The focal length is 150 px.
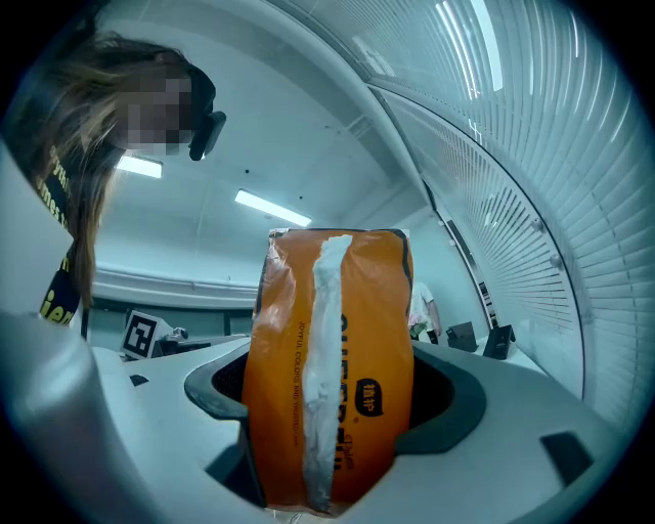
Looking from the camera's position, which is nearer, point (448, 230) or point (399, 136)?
point (399, 136)

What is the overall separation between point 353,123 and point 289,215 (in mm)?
1529

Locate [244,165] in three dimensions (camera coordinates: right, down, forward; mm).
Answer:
(-1243, -1425, 1904)

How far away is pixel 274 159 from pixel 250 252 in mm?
1895

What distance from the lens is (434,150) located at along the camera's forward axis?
0.732 meters

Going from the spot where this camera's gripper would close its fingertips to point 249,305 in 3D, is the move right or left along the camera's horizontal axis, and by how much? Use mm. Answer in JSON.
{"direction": "left", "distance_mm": 1439}

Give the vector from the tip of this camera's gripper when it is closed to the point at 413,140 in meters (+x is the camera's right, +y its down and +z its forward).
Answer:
(0.680, -1.006, 0.835)

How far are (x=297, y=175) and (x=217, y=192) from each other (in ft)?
4.419

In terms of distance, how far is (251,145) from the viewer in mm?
1708

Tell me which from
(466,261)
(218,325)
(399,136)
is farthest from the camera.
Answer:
(218,325)

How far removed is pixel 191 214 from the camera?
2.175 metres

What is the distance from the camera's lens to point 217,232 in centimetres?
261.7

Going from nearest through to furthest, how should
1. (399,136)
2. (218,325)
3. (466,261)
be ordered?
(399,136), (466,261), (218,325)

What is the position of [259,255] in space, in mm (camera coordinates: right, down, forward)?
(-1499, -139, 3201)

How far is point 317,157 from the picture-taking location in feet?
7.087

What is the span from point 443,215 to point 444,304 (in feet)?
4.389

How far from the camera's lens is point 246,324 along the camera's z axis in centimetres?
274.7

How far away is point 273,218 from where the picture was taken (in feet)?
9.662

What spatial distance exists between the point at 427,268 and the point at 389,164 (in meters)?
2.081

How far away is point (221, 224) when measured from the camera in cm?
257.4

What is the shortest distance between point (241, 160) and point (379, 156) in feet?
7.533

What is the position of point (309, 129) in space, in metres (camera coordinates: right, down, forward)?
(-0.259, -1.828, 1.748)

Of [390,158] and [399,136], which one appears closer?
[399,136]

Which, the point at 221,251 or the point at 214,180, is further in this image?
the point at 221,251

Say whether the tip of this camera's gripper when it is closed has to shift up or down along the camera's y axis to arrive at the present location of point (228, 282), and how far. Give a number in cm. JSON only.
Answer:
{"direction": "down", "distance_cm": 27.2}

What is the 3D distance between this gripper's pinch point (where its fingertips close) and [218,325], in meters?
3.176

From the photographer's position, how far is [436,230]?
2067 mm
